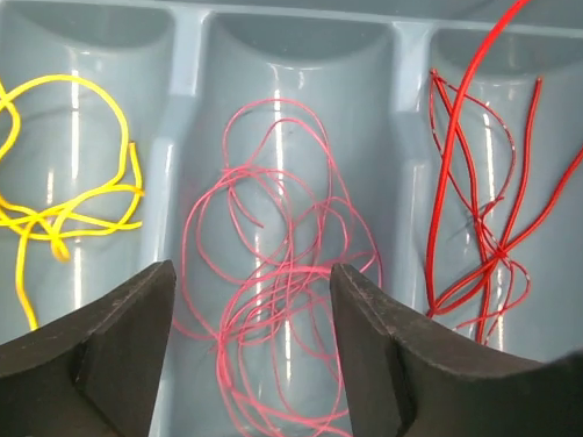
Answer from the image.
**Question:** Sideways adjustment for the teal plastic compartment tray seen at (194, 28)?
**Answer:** left by 34 mm

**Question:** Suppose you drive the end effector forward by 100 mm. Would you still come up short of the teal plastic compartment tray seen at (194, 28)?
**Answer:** yes

